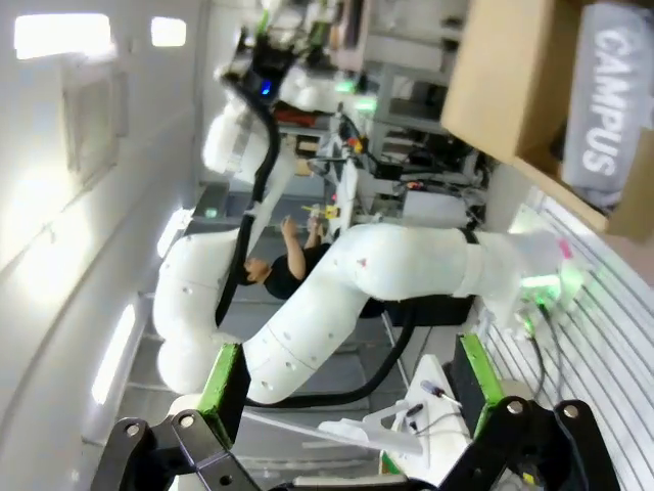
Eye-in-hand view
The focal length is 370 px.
Question: Given 0.4 meters, is the spot at <637, 161> nearer the camera than that?
Answer: yep

Question: Tell me how far into the scene the spot at <50, 278> sits, measured from the camera. (Unit: m)
Answer: 1.78

Question: i need the depth for the spot at <564, 129>
(Unit: m)
Answer: 0.37

Question: In this picture, how far from the camera is the spot at <202, 278>, in m?
Answer: 0.61

Question: Compute the depth of the spot at <227, 212> in camera coordinates. (Unit: m)
Answer: 5.10

